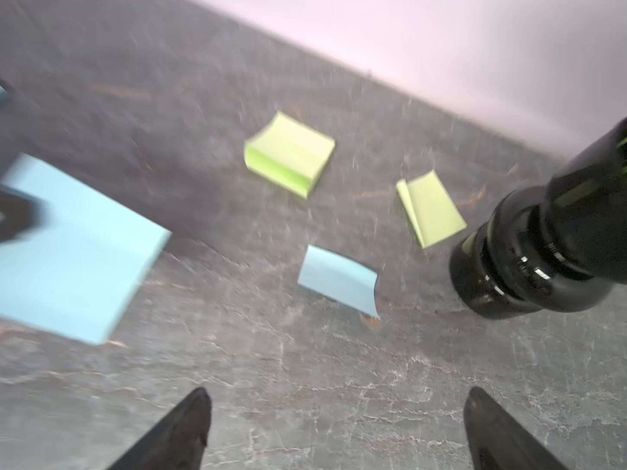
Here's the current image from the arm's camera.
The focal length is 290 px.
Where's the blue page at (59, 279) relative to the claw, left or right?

left

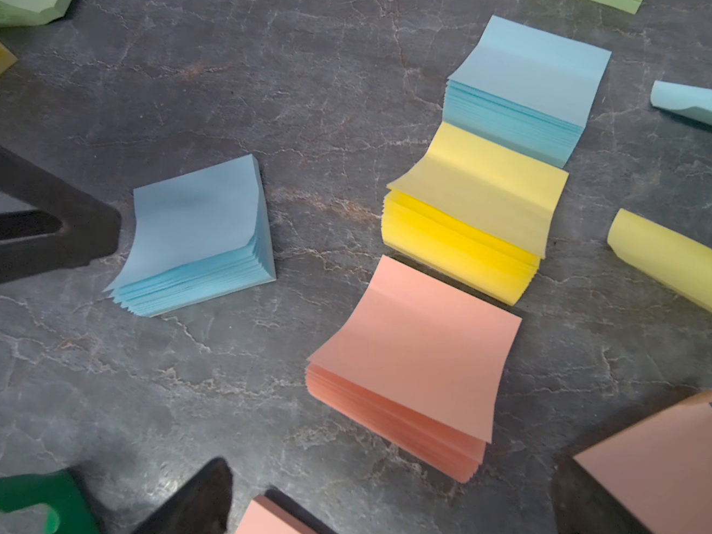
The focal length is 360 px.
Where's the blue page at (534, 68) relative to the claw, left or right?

right

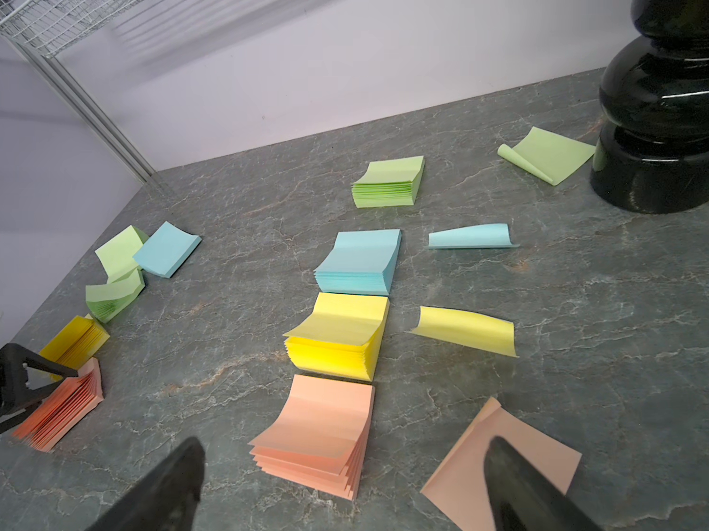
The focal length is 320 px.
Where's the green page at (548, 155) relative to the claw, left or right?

right

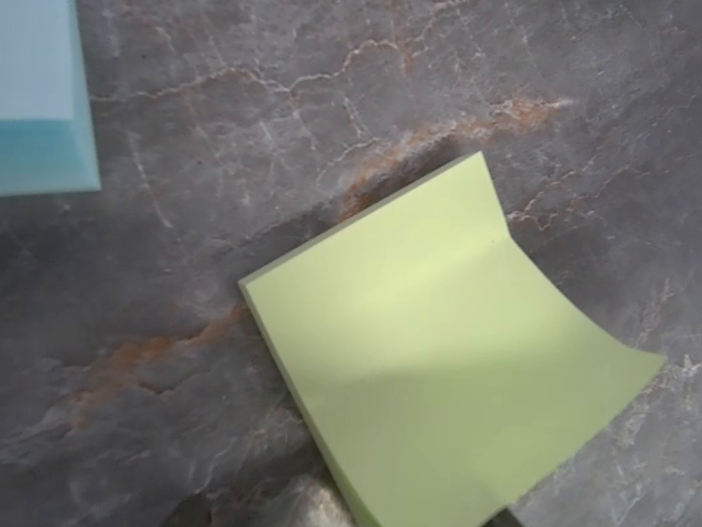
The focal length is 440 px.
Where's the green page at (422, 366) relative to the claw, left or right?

right

